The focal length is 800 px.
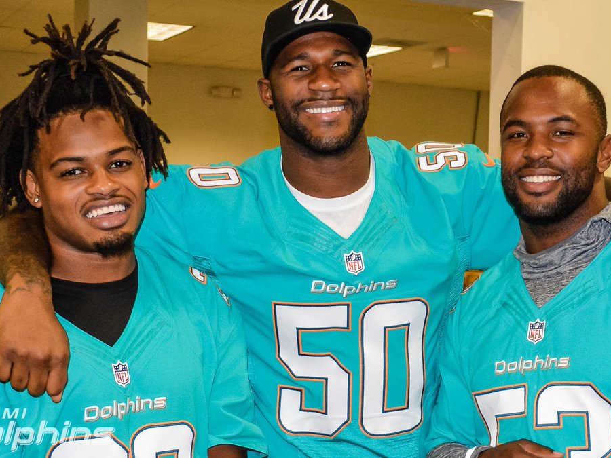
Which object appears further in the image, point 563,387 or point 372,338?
point 372,338

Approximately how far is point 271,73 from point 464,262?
26.9 inches

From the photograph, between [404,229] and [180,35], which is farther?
[180,35]

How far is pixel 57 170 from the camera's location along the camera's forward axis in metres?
1.62

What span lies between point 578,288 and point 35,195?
1.13m

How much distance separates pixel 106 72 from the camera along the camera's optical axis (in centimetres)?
171

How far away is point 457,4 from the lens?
144 inches

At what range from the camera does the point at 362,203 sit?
6.46 feet

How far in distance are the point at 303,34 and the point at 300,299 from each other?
637 millimetres

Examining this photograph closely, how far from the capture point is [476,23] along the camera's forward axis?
6858 mm

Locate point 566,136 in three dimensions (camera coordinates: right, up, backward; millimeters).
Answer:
(536, 190, -1613)

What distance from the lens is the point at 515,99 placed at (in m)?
1.69

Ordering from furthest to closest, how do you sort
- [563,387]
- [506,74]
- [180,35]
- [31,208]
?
[180,35], [506,74], [31,208], [563,387]

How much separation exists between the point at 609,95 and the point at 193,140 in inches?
266

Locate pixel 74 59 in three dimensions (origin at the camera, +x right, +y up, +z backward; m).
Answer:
(-0.49, 0.36, -1.70)

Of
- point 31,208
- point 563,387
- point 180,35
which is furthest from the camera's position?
point 180,35

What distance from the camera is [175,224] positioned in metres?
1.97

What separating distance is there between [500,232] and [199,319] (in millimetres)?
811

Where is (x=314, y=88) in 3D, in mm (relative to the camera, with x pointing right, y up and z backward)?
(22, 333, -1892)

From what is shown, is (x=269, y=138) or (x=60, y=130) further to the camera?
(x=269, y=138)

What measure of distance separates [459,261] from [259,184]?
1.78 ft

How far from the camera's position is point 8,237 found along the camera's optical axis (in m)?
1.64

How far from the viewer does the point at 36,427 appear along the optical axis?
1.49 m
